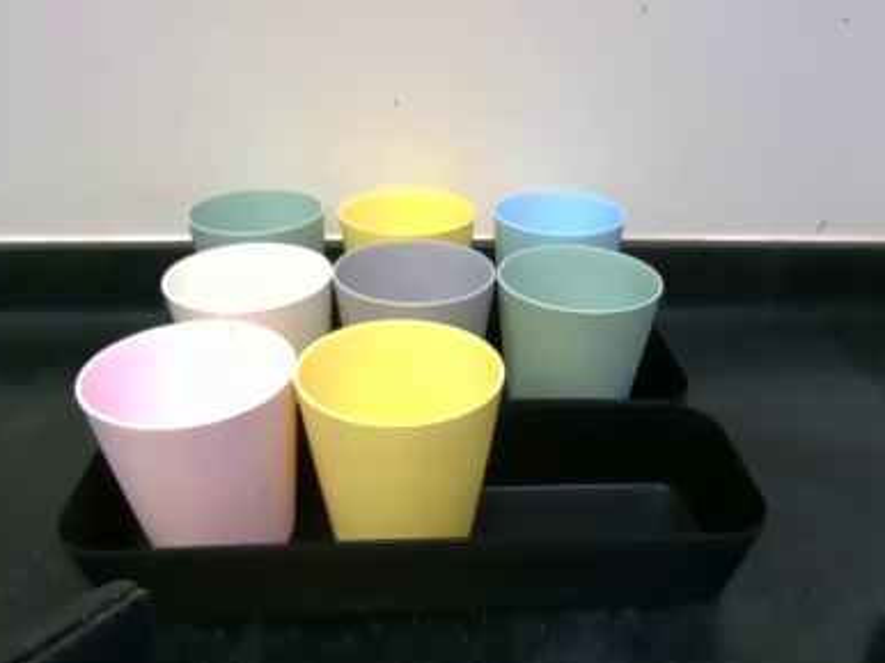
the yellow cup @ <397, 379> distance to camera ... 30 cm
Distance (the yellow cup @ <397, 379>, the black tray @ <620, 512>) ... 12 cm
